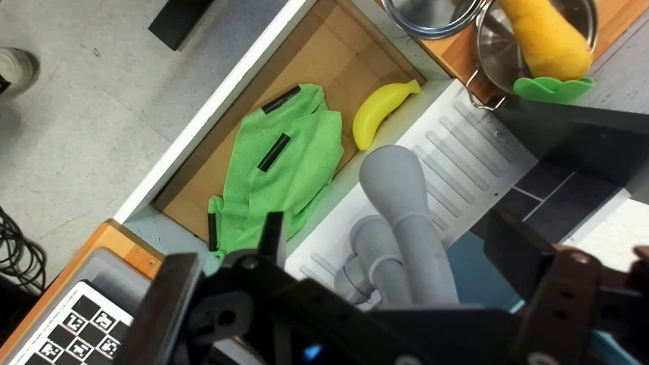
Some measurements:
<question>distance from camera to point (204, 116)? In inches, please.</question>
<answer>Its depth is about 14.4 in.</answer>
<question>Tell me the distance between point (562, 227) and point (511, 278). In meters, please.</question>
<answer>Roughly 0.192 m.</answer>
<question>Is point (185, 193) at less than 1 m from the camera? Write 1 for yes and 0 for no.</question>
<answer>1</answer>
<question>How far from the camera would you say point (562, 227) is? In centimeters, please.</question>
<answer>Roughly 29.3 cm.</answer>
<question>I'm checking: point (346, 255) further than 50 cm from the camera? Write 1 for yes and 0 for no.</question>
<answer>0</answer>
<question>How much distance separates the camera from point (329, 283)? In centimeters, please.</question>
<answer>I'd estimate 39.5 cm.</answer>
